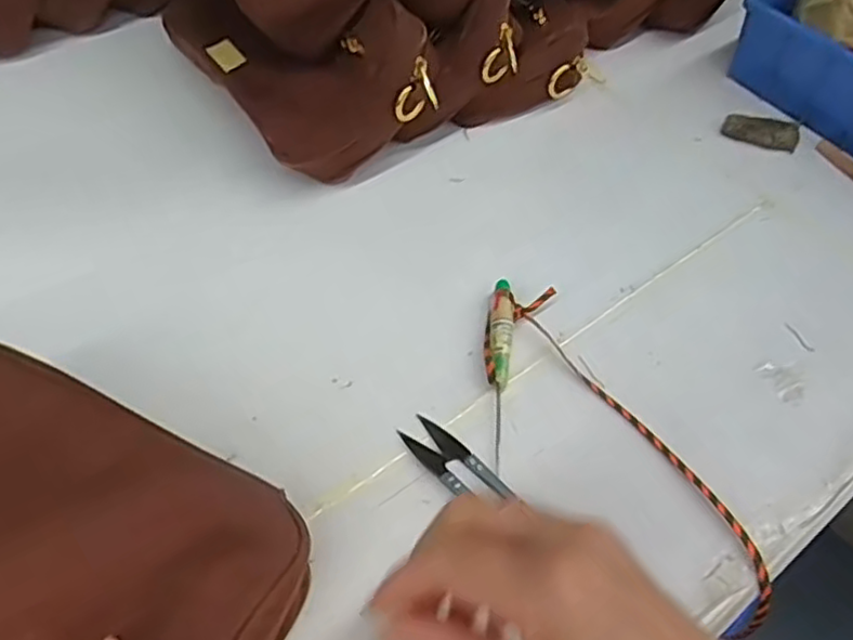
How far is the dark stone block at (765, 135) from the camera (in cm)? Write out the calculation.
Endpoints: (721, 126), (800, 139)
Real size: about 5.6 cm
Apparent size = sqrt((800 - 721)^2 + (139 - 126)^2) = 80 px
Focal length: about 730 px
Distance from the camera = focal length * real size / apparent size = 730 * 5.6 / 80 = 51.1 cm
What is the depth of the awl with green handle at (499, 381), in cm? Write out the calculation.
Endpoints: (515, 298), (494, 471)
Real size: about 9.3 cm
Apparent size = sqrt((515 - 494)^2 + (471 - 298)^2) = 174 px
Distance from the camera = focal length * real size / apparent size = 730 * 9.3 / 174 = 39.0 cm
